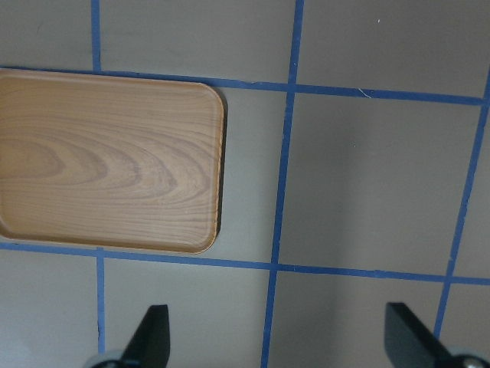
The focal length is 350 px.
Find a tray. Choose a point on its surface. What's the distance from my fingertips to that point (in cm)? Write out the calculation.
Where the fingertips would meet: at (274, 312), depth ≈ 16.0 cm
Tray: at (111, 159), depth ≈ 46.6 cm
Ahead = object depth − fingertip depth = 46.6 − 16.0 = 30.6 cm
Right of the fingertips ≈ -19.0 cm
Down from the fingertips ≈ -9.2 cm
Distance = √(ahead² + right² + down²) = √(30.6² + (-19.0)² + (-9.2)²) = 37.2 cm
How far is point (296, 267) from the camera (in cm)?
49.5
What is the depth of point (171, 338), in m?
0.524
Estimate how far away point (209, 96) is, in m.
0.446
